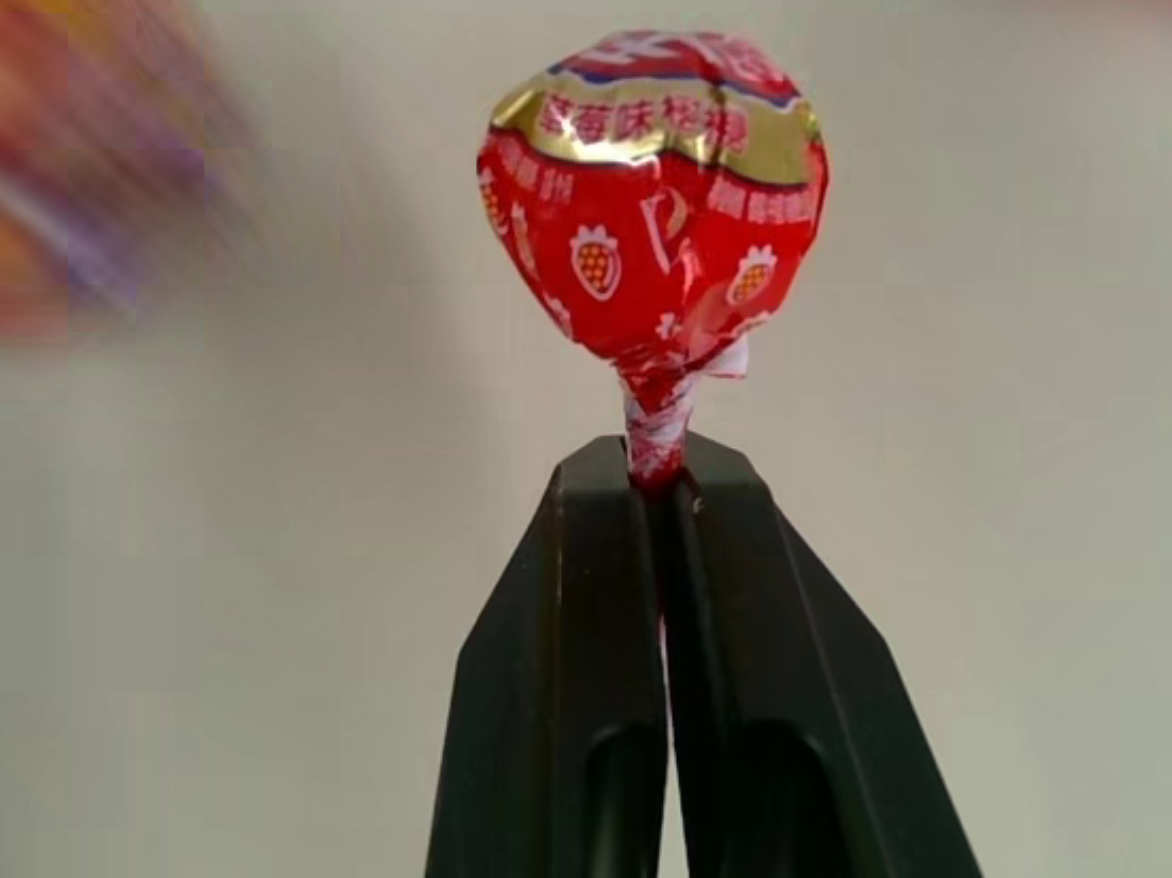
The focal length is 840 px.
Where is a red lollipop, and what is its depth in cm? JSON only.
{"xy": [656, 213], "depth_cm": 6.8}
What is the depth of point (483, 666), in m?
0.06
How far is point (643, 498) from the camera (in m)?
0.08
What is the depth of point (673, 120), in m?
0.07
